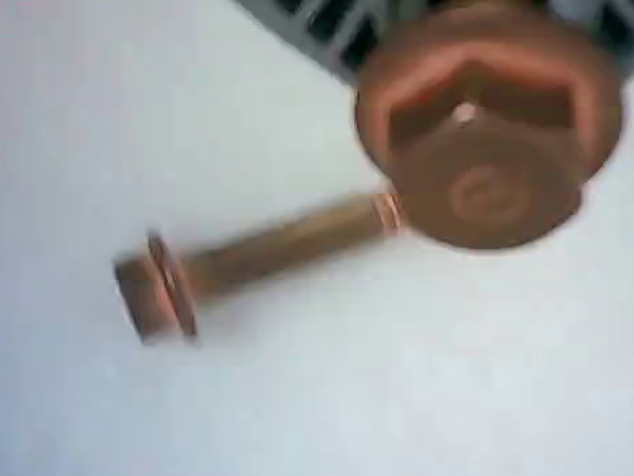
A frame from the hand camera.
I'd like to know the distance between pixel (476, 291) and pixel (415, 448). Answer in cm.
6.6

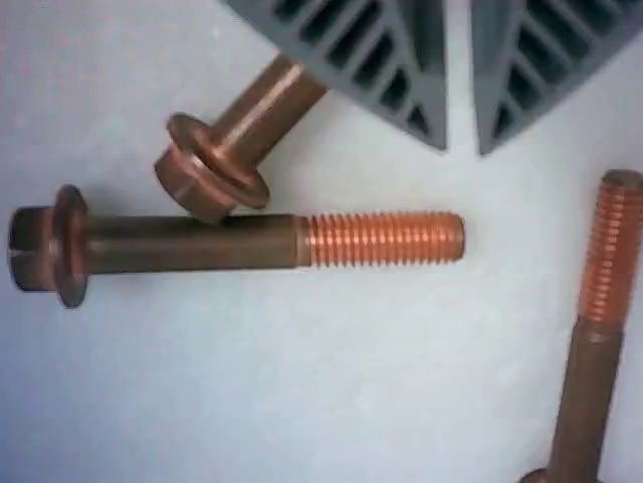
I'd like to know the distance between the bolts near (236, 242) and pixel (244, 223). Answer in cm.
0.8

